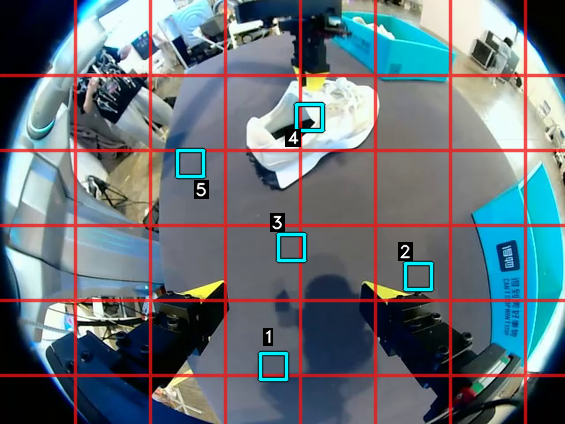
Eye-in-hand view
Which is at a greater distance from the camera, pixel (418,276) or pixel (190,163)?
Pixel (190,163)

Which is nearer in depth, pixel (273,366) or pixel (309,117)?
Pixel (273,366)

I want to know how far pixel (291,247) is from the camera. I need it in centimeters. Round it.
Around 29 cm

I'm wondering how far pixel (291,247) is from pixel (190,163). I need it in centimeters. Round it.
Around 31 cm

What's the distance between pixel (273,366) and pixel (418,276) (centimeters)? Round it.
Around 28 cm

